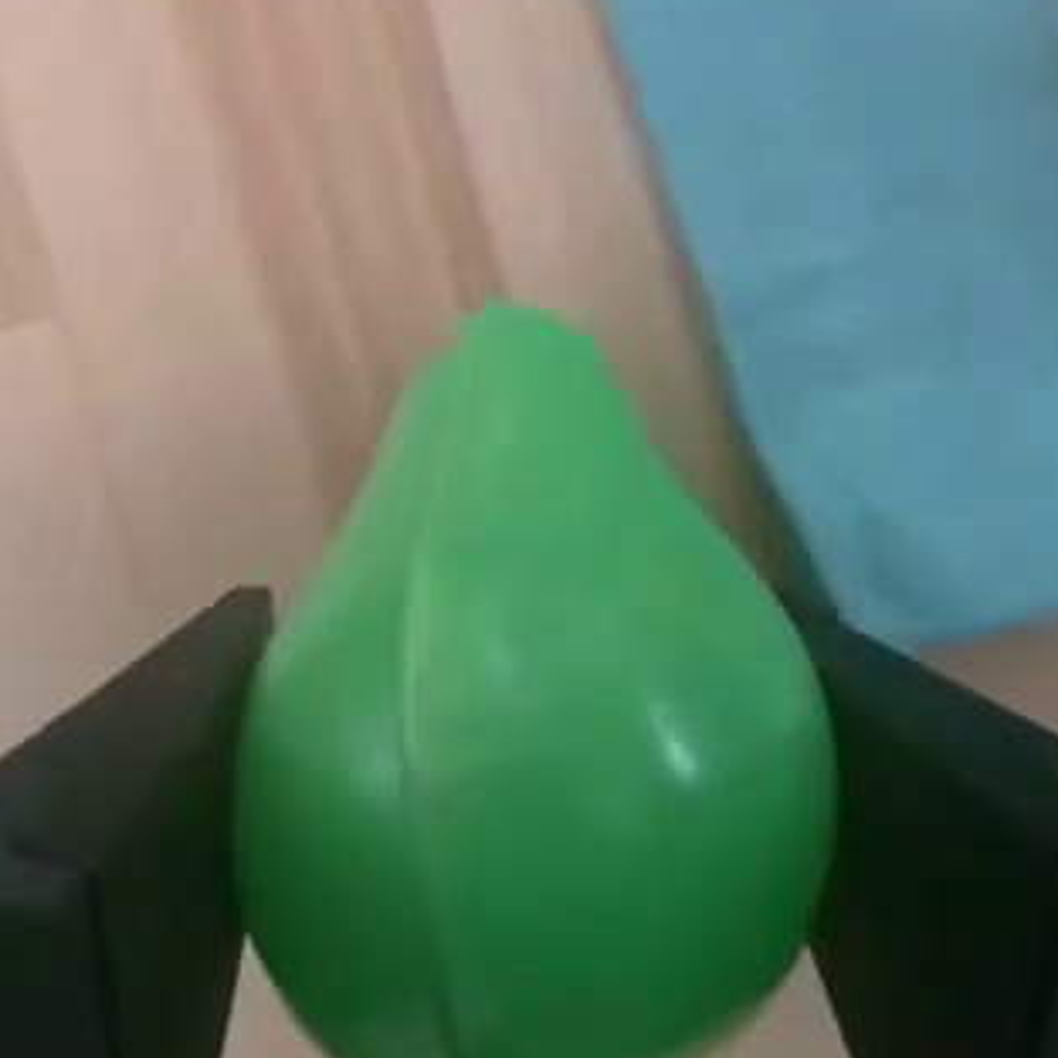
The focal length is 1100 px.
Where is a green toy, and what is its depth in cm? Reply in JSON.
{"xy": [540, 768], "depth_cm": 7.0}
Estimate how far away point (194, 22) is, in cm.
11.1
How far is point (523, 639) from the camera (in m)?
0.07
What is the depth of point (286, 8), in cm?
11.0
